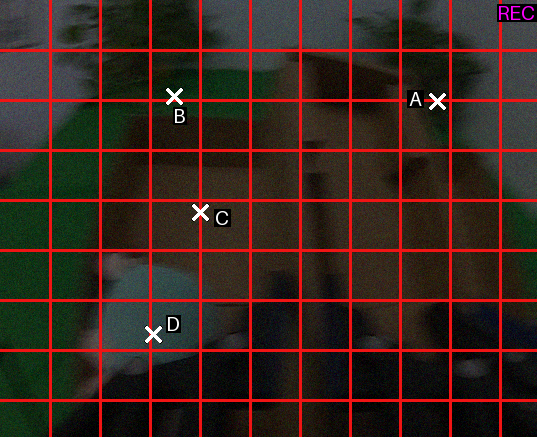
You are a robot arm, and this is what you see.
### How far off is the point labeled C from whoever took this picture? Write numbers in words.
thirty-three centimetres

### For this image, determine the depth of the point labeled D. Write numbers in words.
eighteen centimetres

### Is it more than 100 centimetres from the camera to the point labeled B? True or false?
false

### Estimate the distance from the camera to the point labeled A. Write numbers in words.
eighty-four centimetres

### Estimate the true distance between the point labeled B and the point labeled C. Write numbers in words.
fifty-eight centimetres

